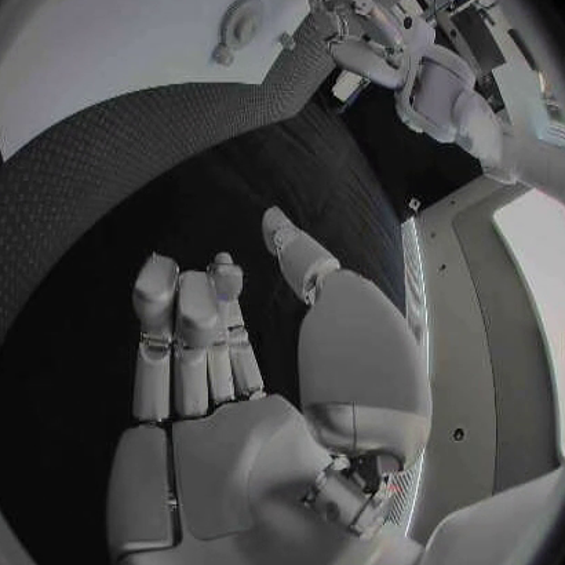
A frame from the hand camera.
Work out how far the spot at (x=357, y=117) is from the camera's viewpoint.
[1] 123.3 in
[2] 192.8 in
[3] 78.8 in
3

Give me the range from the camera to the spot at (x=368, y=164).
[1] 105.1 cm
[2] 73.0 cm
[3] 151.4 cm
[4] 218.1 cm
4

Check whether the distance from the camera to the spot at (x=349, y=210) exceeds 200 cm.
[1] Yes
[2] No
2

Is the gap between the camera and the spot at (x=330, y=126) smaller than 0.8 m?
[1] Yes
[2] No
2

